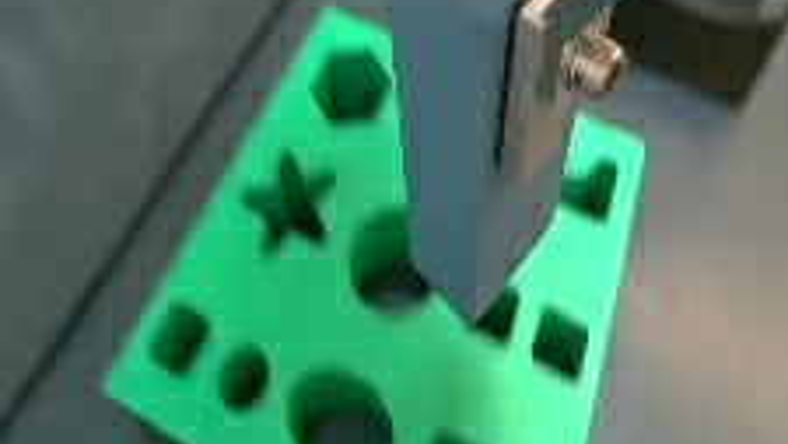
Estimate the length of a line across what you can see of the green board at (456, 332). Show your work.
Actual size ≈ 22.7 cm
Edge pixels: (214, 194), (591, 409)
Size in pixels = √((591 − 214)² + (409 − 194)²) = 434 px
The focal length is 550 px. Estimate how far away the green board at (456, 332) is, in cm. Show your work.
Distance from the camera = focal length × actual size / size in pixels = 550 × 22.7 / 434 = 28.8 cm
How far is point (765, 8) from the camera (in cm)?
46.0
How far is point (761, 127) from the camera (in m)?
0.413
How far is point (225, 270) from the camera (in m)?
0.299
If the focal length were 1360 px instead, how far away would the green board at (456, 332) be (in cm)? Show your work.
Distance from the camera = focal length × actual size / size in pixels = 1360 × 22.7 / 434 = 71.1 cm
